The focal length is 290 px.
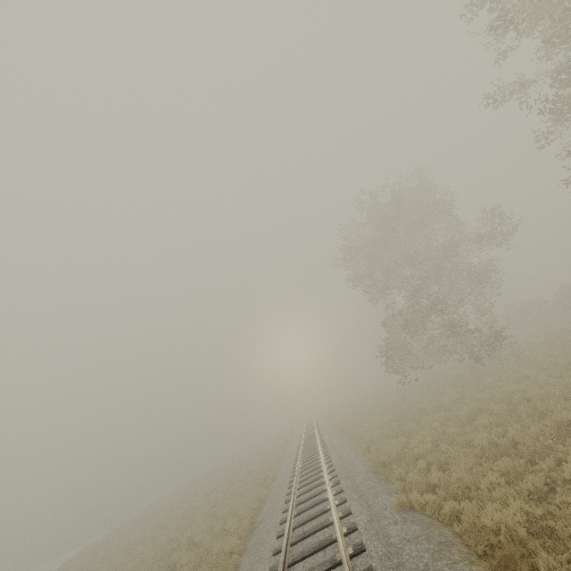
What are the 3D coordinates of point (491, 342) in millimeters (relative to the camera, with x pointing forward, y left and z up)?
(19062, -13731, -3783)

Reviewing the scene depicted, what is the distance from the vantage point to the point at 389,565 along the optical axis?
216 inches

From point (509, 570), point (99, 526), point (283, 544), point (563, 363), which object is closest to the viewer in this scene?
point (509, 570)

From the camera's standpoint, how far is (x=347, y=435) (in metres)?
22.3

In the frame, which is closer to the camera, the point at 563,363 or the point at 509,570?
the point at 509,570

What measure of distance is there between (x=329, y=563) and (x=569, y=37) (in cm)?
1628

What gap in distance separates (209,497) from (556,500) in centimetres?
2561

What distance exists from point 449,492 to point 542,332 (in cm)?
2443

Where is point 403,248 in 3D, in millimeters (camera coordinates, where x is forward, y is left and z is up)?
(22891, -9478, 2969)

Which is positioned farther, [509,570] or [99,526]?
[99,526]

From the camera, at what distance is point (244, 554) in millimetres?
9969

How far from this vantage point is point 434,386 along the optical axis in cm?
2384

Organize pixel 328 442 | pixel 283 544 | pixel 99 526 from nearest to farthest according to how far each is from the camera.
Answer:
pixel 283 544 < pixel 328 442 < pixel 99 526

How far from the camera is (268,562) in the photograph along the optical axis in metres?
7.82

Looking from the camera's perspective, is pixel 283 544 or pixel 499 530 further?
pixel 283 544

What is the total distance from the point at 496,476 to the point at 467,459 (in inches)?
75.6

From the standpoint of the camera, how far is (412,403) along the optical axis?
2098 centimetres
